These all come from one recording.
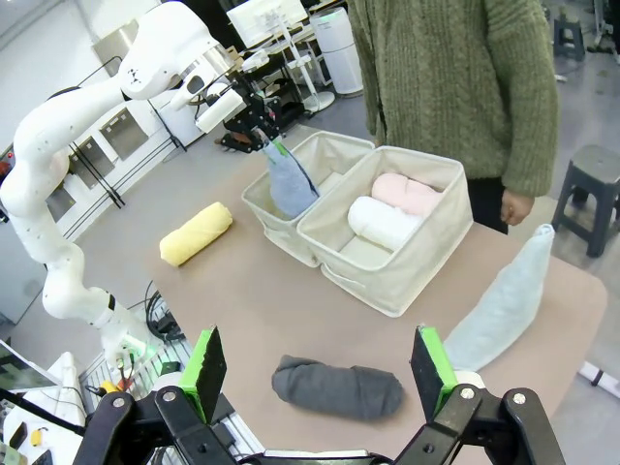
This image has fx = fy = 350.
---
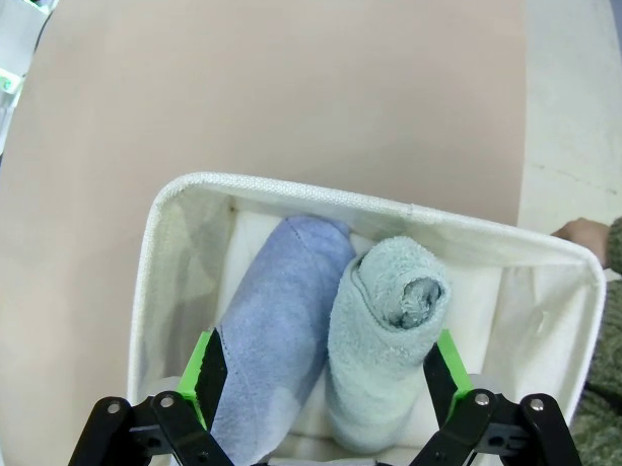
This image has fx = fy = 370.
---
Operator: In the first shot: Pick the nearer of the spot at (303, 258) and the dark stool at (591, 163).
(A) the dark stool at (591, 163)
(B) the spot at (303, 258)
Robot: (B) the spot at (303, 258)
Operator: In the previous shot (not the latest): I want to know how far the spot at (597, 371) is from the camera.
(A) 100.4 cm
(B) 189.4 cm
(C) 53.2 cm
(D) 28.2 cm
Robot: (A) 100.4 cm
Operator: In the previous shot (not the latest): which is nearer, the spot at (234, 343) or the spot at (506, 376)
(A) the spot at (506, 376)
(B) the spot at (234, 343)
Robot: (A) the spot at (506, 376)
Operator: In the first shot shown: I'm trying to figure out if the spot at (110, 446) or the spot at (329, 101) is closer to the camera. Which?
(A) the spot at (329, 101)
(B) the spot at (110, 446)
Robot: (B) the spot at (110, 446)
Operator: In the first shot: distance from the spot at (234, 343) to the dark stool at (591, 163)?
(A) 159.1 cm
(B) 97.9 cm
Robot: (A) 159.1 cm
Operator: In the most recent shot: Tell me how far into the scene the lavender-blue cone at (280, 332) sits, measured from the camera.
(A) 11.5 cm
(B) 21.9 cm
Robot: (B) 21.9 cm
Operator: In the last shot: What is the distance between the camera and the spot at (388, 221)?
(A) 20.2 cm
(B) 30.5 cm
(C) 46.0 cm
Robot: (A) 20.2 cm
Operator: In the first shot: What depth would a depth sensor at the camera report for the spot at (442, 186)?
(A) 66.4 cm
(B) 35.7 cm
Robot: (A) 66.4 cm
